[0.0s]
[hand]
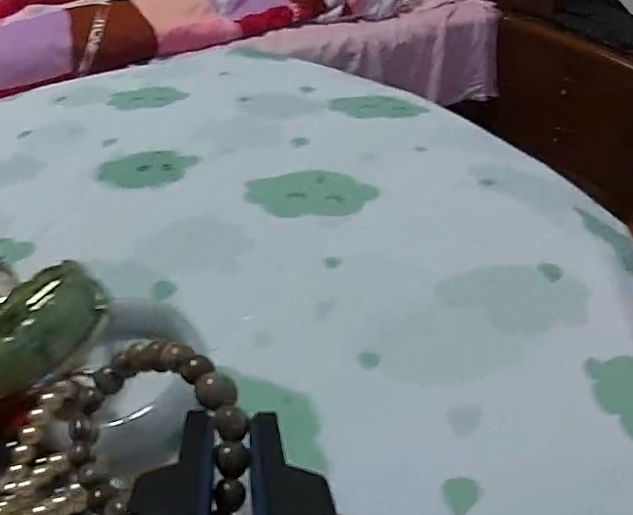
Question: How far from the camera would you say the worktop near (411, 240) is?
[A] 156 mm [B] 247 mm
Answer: [B]

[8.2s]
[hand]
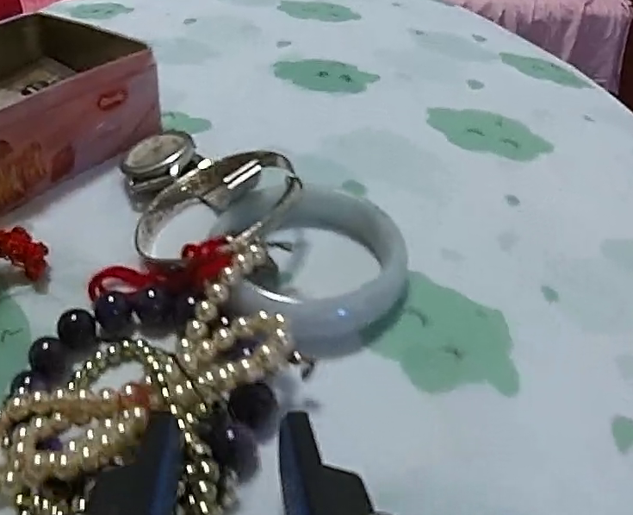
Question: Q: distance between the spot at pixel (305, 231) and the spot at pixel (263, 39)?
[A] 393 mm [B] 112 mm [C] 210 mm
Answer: [C]

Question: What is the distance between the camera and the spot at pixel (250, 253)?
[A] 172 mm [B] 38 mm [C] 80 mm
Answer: [A]

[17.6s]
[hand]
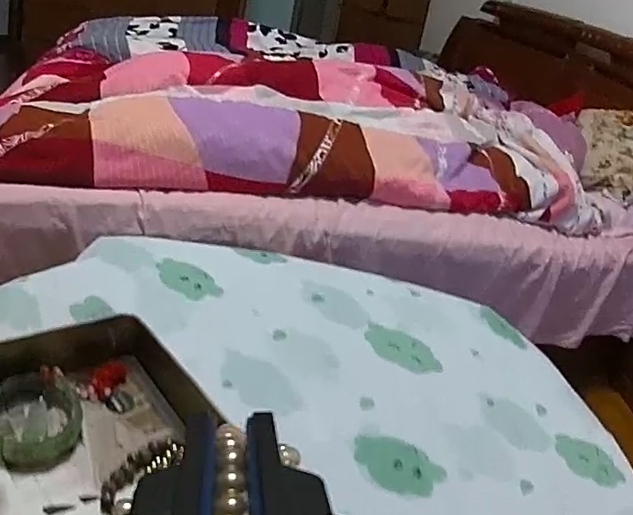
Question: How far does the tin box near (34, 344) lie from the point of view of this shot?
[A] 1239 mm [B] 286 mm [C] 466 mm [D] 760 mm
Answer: [B]

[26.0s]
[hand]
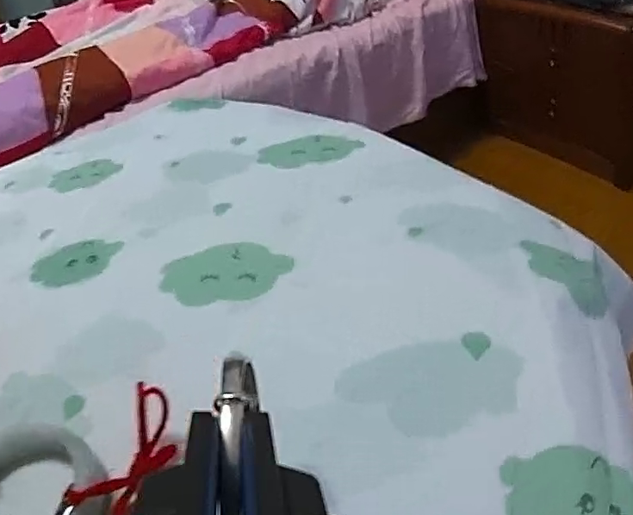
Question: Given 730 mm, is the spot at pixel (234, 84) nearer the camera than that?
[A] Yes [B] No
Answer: [B]

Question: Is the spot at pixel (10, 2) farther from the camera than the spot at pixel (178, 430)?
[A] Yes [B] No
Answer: [A]

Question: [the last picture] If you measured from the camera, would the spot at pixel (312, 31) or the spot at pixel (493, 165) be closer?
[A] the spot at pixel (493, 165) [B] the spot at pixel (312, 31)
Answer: [B]

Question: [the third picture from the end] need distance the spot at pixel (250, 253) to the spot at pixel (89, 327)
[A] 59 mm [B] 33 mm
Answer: [A]

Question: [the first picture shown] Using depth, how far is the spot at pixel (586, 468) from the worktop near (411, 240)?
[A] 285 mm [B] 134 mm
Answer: [B]

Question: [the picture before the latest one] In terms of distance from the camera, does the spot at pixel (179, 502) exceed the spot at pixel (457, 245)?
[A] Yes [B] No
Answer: [B]

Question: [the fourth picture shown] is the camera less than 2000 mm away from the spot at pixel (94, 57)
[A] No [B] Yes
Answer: [B]

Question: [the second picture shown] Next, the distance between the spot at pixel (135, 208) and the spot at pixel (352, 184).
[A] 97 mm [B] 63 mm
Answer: [A]

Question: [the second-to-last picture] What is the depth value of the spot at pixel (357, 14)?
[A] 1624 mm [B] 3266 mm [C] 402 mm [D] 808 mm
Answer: [B]

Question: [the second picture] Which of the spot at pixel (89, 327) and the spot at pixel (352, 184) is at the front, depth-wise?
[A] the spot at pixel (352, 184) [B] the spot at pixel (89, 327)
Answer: [B]

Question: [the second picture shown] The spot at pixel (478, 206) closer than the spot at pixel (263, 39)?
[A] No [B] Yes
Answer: [B]

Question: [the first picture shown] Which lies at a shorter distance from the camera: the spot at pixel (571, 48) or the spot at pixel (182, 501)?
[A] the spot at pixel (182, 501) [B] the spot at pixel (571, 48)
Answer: [A]

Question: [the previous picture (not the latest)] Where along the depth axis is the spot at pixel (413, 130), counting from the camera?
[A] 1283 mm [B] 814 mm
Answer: [A]

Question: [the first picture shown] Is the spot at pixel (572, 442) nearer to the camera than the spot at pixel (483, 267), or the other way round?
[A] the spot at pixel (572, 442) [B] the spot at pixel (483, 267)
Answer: [A]

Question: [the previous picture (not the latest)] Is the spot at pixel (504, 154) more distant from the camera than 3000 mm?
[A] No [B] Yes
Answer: [A]

